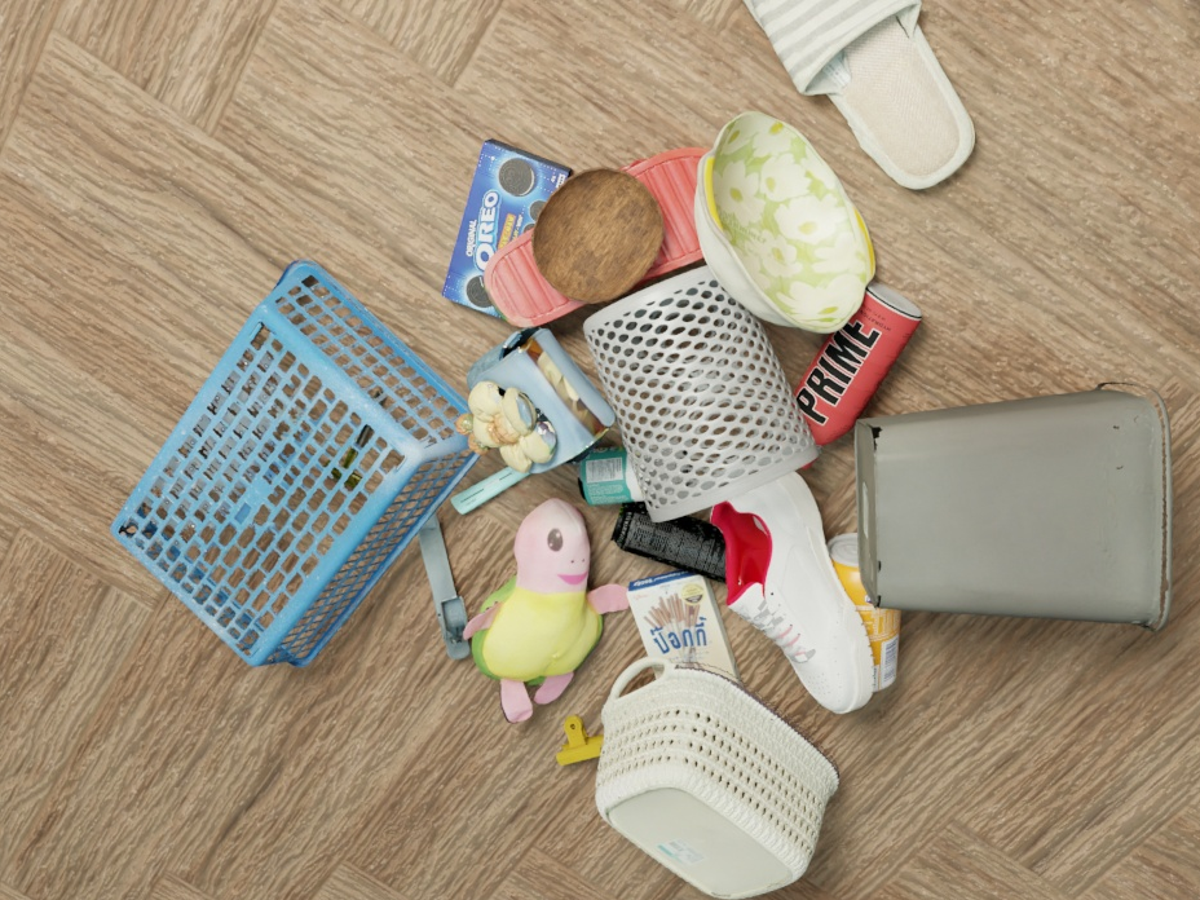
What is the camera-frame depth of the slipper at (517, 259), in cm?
104.3
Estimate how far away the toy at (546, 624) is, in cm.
118.5
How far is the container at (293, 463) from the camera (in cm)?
114.3
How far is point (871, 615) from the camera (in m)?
1.10
